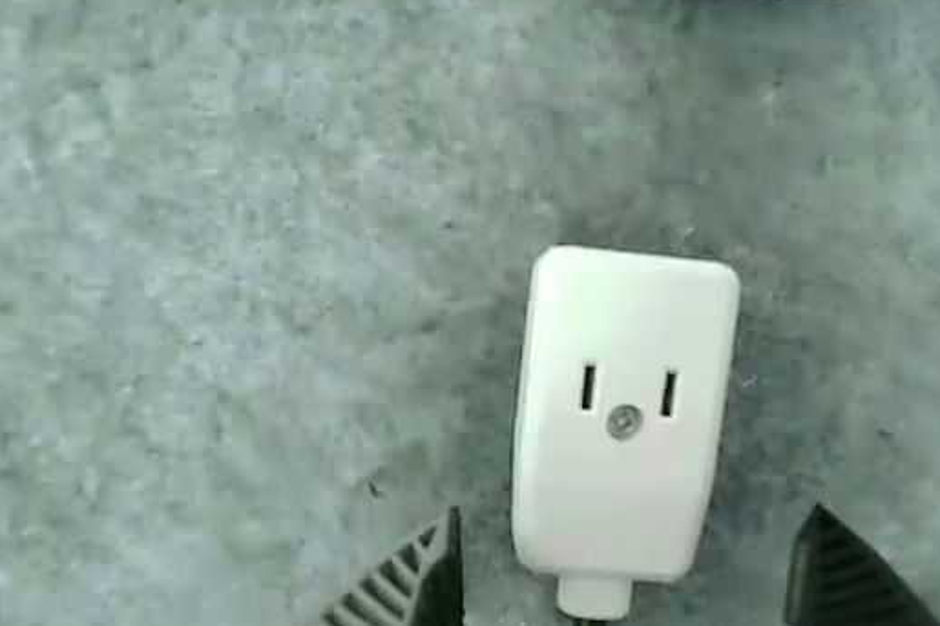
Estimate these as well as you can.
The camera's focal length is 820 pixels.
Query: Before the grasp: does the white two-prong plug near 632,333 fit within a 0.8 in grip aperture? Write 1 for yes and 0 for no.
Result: 0
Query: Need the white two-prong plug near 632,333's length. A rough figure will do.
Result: 2 in
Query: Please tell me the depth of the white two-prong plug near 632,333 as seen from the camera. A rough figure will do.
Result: 5 in
